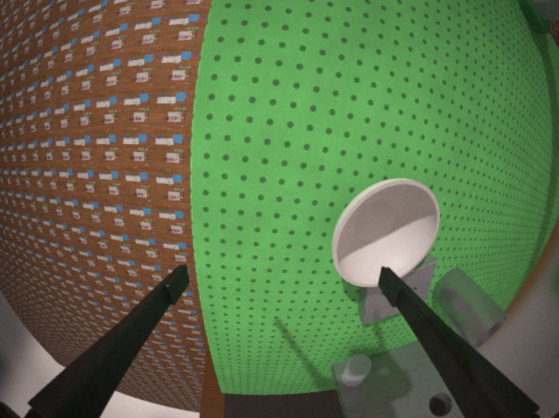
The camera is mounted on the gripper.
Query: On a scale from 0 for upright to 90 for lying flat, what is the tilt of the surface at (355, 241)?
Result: 58 degrees
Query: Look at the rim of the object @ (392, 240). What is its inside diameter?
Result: 84mm
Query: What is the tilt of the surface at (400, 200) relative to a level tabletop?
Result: 36 degrees
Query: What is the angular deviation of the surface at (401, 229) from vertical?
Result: 55 degrees
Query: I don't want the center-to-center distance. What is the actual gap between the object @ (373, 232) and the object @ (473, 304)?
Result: 104mm
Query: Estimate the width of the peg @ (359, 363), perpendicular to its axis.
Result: 33mm
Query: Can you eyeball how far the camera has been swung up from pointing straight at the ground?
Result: 25 degrees
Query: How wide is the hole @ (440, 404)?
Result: 42mm
